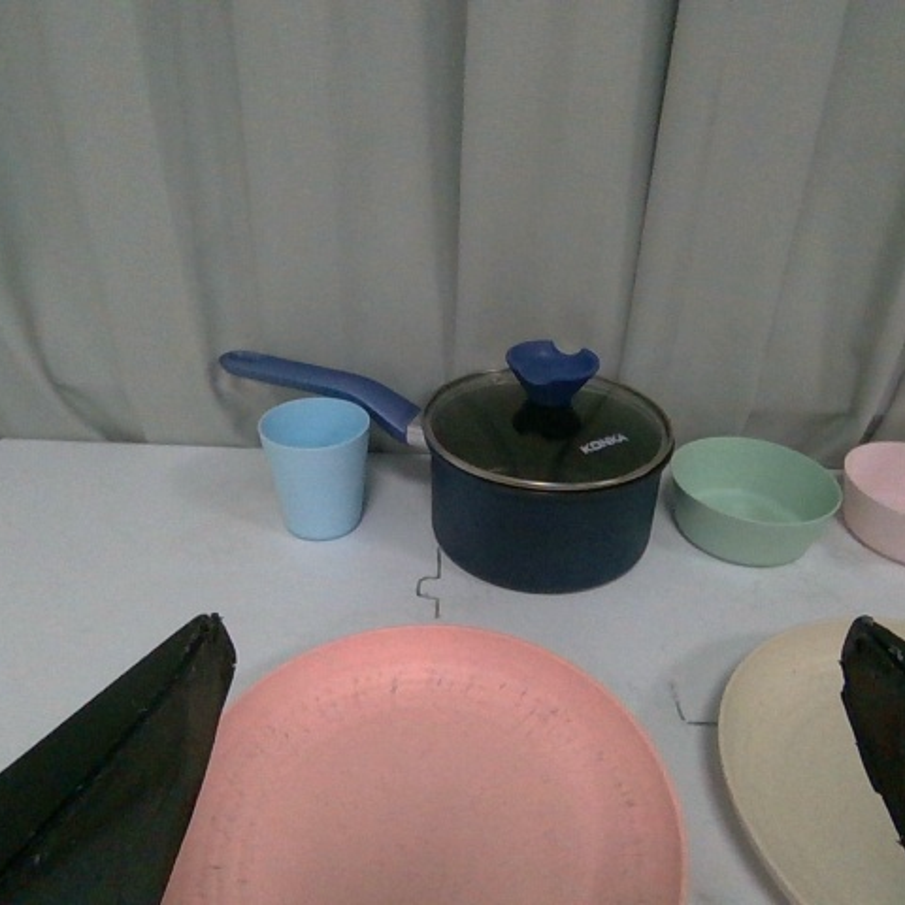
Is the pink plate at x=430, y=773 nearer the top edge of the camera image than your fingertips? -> No
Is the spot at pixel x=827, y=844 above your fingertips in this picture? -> No
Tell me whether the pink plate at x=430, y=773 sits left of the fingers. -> Yes
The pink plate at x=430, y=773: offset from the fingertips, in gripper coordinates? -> 0.7 inches to the left; 10.0 inches down; 6.7 inches forward
